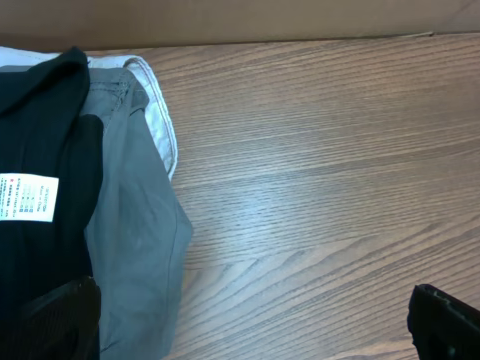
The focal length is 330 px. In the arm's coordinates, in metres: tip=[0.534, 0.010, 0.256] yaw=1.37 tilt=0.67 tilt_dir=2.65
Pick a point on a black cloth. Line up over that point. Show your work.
Black cloth: at (11, 129)
Spot straight below the gripper: (201, 256)
Gap right in the picture ≈ -0.127 m
Gap up in the picture ≈ 0.082 m
Picture right, in the arm's axes = (cos(yaw), sin(yaw)) = (cos(1.37), sin(1.37)) = (0.199, 0.980)
Picture up, in the arm's axes = (-sin(yaw), cos(yaw)) = (-0.980, 0.199)
Move = gap right * picture right + gap up * picture up = -0.127 * (0.199, 0.980) + 0.082 * (-0.980, 0.199) = (-0.106, -0.108) m
New position = tip + move = (0.534, 0.010) + (-0.106, -0.108) = (0.428, -0.098) m
Length of the move = sqrt((-0.106)^2 + (-0.108)^2) = 0.151 m
Lined up already (within 0.02 m)? 0.151 >= 0.02, so no
